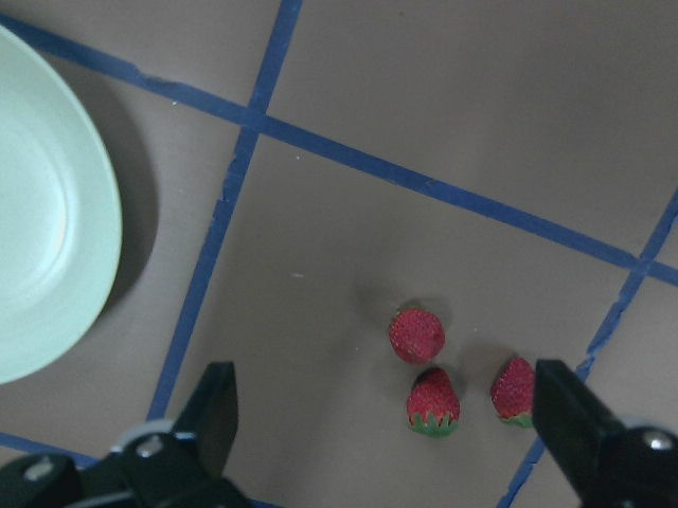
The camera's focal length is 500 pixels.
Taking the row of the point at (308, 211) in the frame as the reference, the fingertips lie below it.
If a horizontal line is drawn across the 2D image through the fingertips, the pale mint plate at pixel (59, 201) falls above it.
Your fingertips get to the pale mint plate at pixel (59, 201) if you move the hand 165 mm to the left, 43 mm up and 108 mm forward.
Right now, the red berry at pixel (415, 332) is 112 mm from the gripper tips.
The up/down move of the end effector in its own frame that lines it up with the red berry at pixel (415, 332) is 27 mm down.
